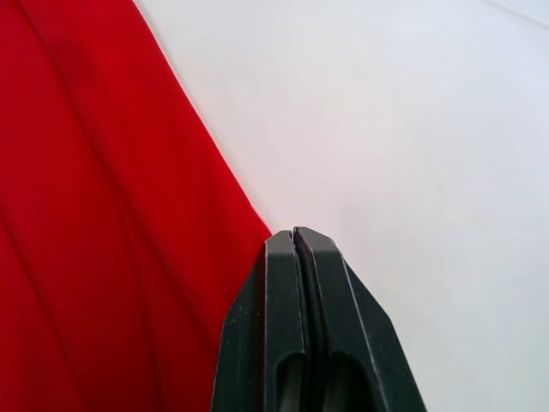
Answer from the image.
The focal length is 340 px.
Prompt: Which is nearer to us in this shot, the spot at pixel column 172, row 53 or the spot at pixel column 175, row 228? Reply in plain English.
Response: Looks like the spot at pixel column 175, row 228.

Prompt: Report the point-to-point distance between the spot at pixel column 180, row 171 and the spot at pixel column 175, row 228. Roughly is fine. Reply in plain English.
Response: 3 cm

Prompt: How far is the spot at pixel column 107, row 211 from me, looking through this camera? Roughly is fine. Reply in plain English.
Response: Looks like 15 cm.

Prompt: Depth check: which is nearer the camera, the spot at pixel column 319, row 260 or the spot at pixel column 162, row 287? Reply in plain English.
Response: The spot at pixel column 319, row 260, by the look of it.

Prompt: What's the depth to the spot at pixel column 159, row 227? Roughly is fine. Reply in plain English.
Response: I'd say 14 cm.

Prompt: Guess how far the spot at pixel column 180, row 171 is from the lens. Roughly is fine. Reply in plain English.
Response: Looks like 15 cm.

